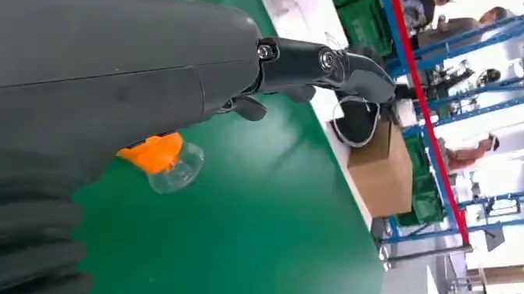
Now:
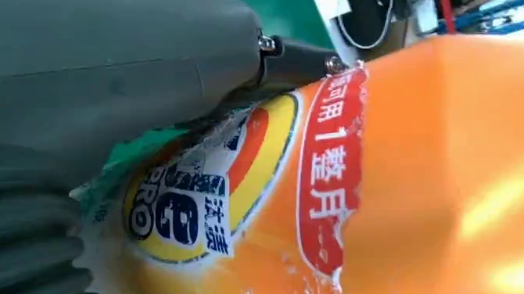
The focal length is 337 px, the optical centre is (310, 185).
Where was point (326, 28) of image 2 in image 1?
[325, 131]
